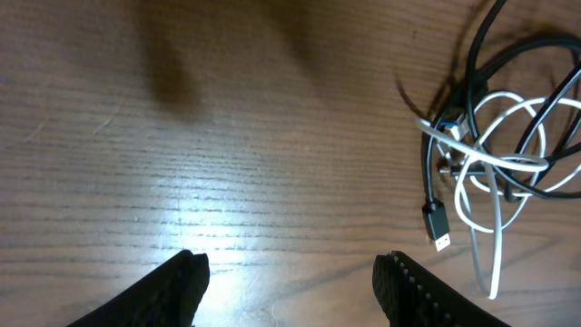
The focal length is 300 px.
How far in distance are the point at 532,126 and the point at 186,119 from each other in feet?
0.688

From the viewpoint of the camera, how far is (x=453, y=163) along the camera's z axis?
201 millimetres

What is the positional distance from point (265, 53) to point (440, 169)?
0.140 metres

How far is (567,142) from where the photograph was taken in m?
0.226

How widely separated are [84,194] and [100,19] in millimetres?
78

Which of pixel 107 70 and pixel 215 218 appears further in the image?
pixel 215 218

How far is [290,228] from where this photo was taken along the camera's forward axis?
18.0 cm

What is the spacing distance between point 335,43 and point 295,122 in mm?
45

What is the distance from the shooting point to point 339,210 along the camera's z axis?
186 millimetres

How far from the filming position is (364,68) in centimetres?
15.8

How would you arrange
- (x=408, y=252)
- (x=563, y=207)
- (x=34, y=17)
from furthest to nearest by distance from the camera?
1. (x=563, y=207)
2. (x=408, y=252)
3. (x=34, y=17)

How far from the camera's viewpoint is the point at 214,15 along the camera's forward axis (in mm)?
129

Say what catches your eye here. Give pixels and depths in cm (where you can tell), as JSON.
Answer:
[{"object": "black plug", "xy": [437, 226], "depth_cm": 21.1}, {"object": "white cable", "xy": [495, 163]}]

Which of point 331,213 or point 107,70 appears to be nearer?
point 107,70

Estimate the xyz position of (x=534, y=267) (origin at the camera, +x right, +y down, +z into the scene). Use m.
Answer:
(0.232, 0.100, 0.280)

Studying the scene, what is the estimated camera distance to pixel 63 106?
4.86 inches

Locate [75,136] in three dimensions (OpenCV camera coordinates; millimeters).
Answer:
(-95, -12, 128)

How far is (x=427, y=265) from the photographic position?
0.231 metres
